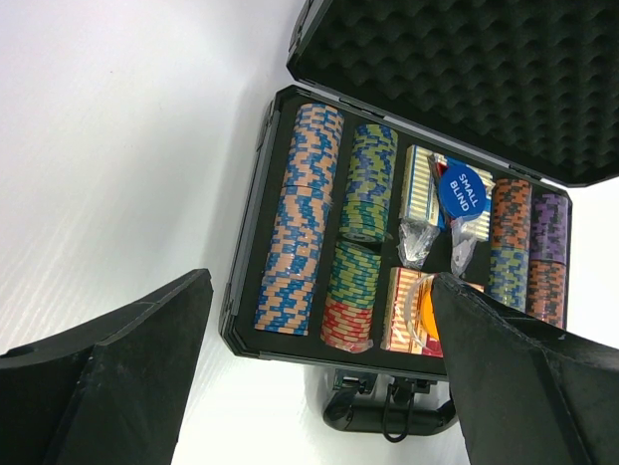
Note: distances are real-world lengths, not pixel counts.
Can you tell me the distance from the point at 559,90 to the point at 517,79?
0.037m

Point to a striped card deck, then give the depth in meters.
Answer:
(398,312), 0.305 meters

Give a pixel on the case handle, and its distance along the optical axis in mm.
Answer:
(391, 416), 335 mm

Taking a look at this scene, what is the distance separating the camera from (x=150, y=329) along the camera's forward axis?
0.099 m

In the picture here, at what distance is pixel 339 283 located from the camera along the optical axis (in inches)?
11.43

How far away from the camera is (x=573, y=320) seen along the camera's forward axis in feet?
1.502

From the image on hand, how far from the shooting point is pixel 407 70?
0.983ft

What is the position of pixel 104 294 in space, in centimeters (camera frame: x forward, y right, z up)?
(28.8, -15.1, -4.6)

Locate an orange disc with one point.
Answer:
[428, 314]

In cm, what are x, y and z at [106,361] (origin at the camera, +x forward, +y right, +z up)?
(7.9, -4.1, -2.6)

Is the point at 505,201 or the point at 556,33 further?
the point at 505,201

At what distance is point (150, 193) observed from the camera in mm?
308

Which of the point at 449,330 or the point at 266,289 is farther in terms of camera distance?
the point at 266,289

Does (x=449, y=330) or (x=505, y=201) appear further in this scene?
(x=505, y=201)

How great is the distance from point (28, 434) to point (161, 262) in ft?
0.829

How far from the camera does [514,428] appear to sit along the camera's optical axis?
0.084m

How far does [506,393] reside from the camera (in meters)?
0.088

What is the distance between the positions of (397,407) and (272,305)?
16.2cm

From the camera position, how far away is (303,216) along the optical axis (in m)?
0.279

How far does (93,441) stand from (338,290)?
0.731 feet
